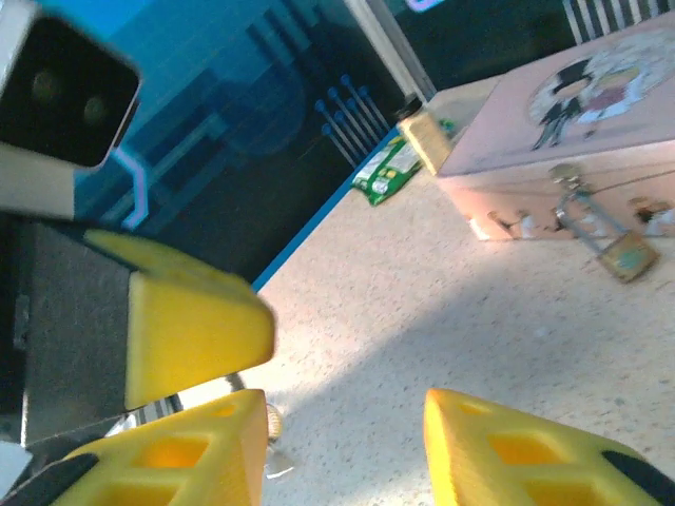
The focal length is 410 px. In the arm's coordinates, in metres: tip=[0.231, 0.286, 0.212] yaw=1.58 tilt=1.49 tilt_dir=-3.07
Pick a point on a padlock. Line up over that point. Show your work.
Padlock: pixel (630, 256)
Spot straight below the gripper: below the picture
Offset right in the picture ≈ 0.119 m
Offset up in the picture ≈ 0.182 m
Picture right, in the arm's axes = (cos(yaw), sin(yaw)) = (cos(1.58), sin(1.58)) = (-0.009, 1.000)
Picture up, in the arm's axes = (-sin(yaw), cos(yaw)) = (-1.000, -0.009)
Move = offset right · picture right + offset up · picture up = 0.119 · (-0.009, 1.000) + 0.182 · (-1.000, -0.009) = (-0.183, 0.117) m
New position = tip + move = (0.231, 0.286) + (-0.183, 0.117) = (0.048, 0.403) m
Distance to move = √((-0.183)² + 0.117²) = 0.217 m
Lined up to begin with (within 0.02 m)? 0.217 ≥ 0.02, so no
